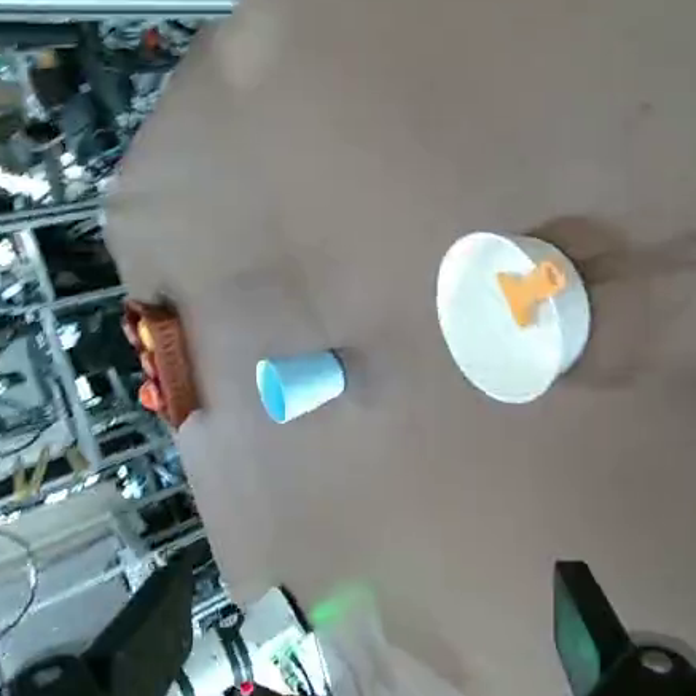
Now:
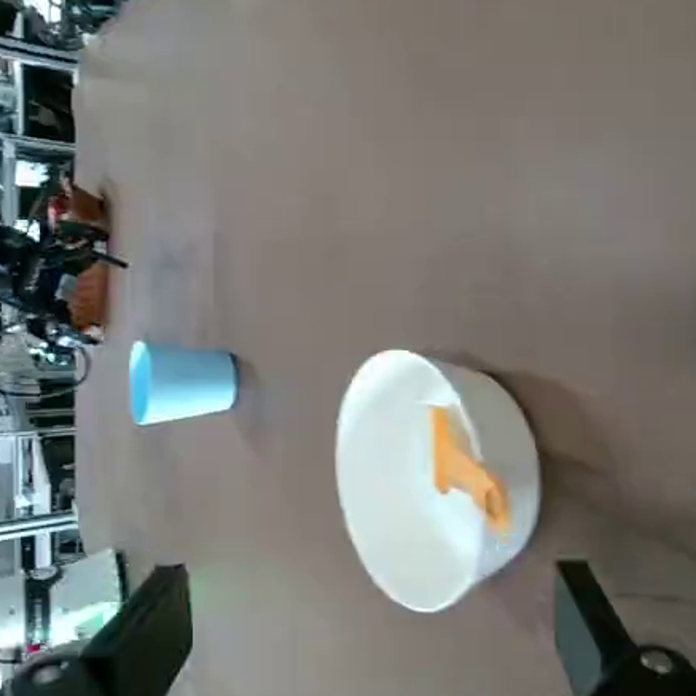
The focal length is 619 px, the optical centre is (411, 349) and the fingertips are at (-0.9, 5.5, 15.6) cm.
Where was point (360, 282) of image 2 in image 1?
[416, 229]
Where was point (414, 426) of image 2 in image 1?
[489, 293]
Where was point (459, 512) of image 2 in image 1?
[540, 337]
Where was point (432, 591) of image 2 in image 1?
[534, 381]
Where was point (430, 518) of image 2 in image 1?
[519, 348]
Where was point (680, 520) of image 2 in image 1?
[672, 250]
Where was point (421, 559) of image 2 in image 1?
[518, 369]
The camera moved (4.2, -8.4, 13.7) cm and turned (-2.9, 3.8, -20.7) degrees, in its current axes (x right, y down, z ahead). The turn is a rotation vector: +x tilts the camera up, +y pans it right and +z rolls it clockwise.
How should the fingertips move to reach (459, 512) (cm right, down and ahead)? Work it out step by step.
Same point in image 1: (540, 337)
Lens distortion: small
Without the rotation = (540, 337) rotated by (2.9, -3.8, 20.7) degrees = (500, 345)
Parallax in y = 345 − 512 = -167 px
Pixels from centre = 345 − 349 = -4 px
Depth = (focal length × move down − pixels from centre × move ahead) ÷ parallax = (619 × (-8.4) − (-4) × 13.7) ÷ (-167) = (-5199.6 − (-54.8)) ÷ (-167) = -5144.8 ÷ (-167) = 30.8 cm
Right of the camera = (x − centre x) × depth ÷ focal length = (459 − 411) × 30.8 ÷ 619 = 2.4 cm
Down from the camera = (y − centre y) × depth ÷ focal length = (512 − 349) × 30.8 ÷ 619 = 8.1 cm
Offset = (right, down, depth) − fingertips = (2.4, 8.1, 30.8) − (-0.9, 5.5, 15.6) = (3.3, 2.6, 15.2) cm
Between the fingers? no
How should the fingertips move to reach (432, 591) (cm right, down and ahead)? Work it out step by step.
Same point in image 1: (534, 381)
Lens distortion: small
Without the rotation = (534, 381) rotated by (2.9, -3.8, 20.7) degrees = (479, 384)
Parallax in y = 384 − 591 = -207 px
Pixels from centre = 384 − 349 = 35 px
Depth = (focal length × move down − pixels from centre × move ahead) ÷ parallax = (619 × (-8.4) − 35 × 13.7) ÷ (-207) = (-5199.6 − 479.5) ÷ (-207) = -5679.1 ÷ (-207) = 27.4 cm
Right of the camera = (x − centre x) × depth ÷ focal length = (432 − 411) × 27.4 ÷ 619 = 0.9 cm
Down from the camera = (y − centre y) × depth ÷ focal length = (591 − 349) × 27.4 ÷ 619 = 10.7 cm
Offset = (right, down, depth) − fingertips = (0.9, 10.7, 27.4) − (-0.9, 5.5, 15.6) = (1.8, 5.2, 11.8) cm
Between the fingers? no
